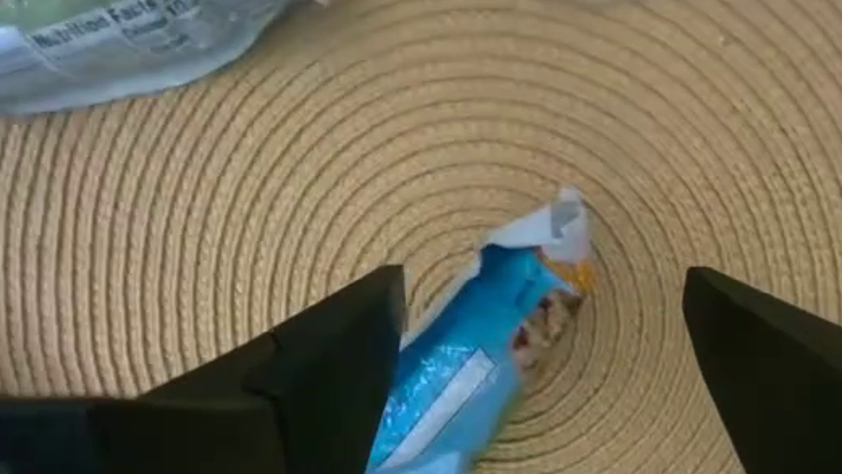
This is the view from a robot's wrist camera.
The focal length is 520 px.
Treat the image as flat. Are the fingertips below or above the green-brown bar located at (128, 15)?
below

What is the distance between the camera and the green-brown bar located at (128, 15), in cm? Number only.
12

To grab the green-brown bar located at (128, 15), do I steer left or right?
left

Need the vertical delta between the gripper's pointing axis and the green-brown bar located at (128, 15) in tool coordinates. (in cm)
up 6

